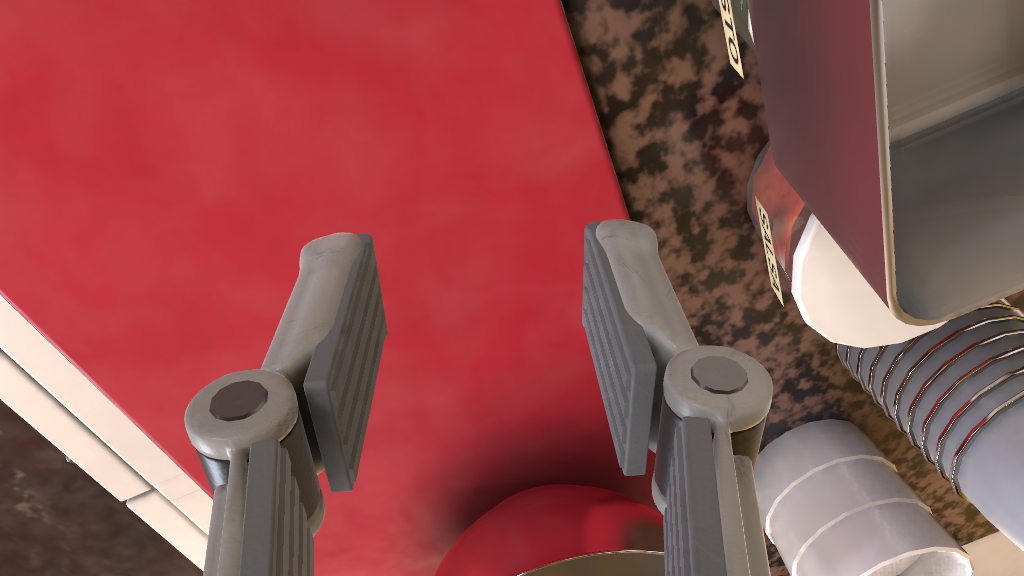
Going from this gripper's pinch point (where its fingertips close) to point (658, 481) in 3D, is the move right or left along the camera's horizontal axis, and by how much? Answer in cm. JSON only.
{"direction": "right", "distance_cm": 2.8}

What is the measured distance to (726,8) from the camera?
287 mm

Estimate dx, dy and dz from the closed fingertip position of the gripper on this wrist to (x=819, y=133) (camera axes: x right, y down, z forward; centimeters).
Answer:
(10.0, -5.3, 8.6)

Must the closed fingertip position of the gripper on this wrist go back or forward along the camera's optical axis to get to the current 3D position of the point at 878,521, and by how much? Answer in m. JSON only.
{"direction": "forward", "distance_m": 0.301}

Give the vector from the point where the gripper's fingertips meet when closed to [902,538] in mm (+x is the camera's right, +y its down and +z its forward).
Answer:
(235, 142, 289)

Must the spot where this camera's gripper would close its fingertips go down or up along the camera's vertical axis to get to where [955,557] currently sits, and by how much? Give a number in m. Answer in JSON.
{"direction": "down", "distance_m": 0.163}

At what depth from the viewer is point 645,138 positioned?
0.358 meters

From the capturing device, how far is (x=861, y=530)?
0.437 meters

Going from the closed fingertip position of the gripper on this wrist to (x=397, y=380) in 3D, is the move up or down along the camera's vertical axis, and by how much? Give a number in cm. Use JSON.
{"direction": "down", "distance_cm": 4.5}

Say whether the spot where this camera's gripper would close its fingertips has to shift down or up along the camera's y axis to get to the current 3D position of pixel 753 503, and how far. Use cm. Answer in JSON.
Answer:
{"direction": "down", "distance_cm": 2.2}

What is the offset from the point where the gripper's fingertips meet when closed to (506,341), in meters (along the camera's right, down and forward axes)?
(0.002, 0.023, 0.258)

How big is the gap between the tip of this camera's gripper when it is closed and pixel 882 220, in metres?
0.128

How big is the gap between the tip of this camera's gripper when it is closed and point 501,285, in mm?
237

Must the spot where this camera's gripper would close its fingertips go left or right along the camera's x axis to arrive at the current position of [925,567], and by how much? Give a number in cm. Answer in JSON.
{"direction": "right", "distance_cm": 28.0}

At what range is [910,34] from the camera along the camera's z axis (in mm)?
266

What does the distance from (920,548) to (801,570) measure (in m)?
0.074

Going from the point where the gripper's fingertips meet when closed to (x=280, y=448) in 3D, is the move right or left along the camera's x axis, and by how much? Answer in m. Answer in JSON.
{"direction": "left", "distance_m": 0.025}

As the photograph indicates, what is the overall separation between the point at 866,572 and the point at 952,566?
0.273 feet

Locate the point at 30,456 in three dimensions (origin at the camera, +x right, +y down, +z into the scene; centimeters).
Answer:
(-102.5, 35.9, 153.8)

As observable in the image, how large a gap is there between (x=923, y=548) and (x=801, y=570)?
7.5 centimetres
